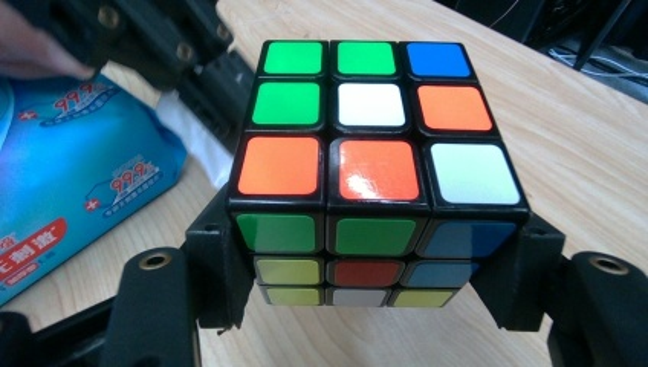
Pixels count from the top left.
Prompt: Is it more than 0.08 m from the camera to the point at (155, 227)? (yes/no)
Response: yes

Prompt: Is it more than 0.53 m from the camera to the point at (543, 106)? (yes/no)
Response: no

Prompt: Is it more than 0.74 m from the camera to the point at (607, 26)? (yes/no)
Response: yes

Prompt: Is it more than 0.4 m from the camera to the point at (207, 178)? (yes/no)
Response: no

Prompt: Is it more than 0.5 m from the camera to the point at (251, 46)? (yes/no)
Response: no

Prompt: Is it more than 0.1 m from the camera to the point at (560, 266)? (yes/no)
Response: no

